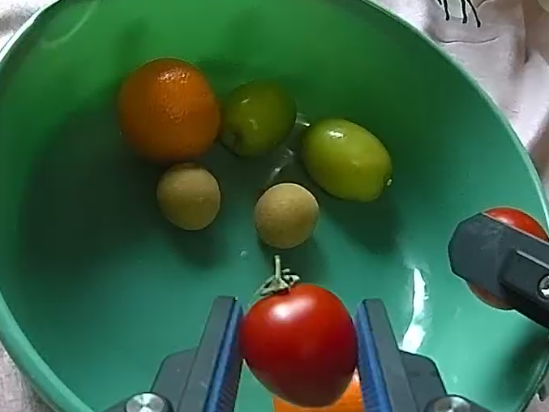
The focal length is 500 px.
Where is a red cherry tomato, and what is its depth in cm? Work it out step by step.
Location: (296, 337)
Endpoints: (250, 369), (354, 328)
Span in the image = √((354 - 250)² + (369 - 328)²) = 112 px
Physical span ≈ 2.6 cm
Distance from the camera = focal length · physical span / span in the image = 500 · 2.6 / 112 = 11.6 cm
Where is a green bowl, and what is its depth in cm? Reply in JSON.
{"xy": [89, 286], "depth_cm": 17.1}
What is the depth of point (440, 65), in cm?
21.7
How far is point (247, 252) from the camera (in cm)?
21.2
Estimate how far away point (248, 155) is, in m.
0.229
